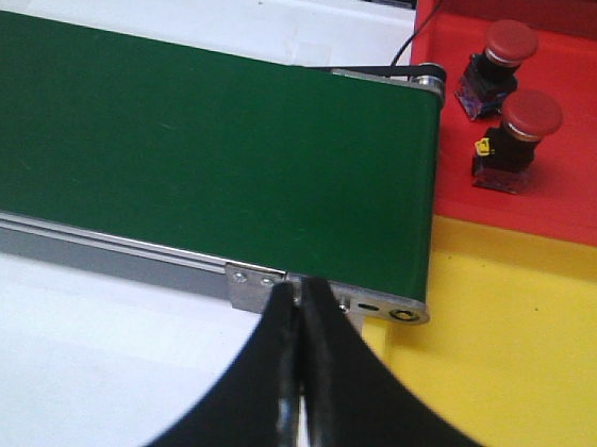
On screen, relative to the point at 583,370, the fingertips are higher.
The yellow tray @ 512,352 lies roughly 10.5 inches from the fingertips.
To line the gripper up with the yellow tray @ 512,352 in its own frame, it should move 5.2 inches right and 5.9 inches down.
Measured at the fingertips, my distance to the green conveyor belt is 9.1 inches.
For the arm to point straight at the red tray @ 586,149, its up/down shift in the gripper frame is 2.2 inches down.
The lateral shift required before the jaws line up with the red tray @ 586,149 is 9.0 inches right.
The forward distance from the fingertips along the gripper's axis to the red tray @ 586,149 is 12.1 inches.
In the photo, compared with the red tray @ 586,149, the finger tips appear lower.
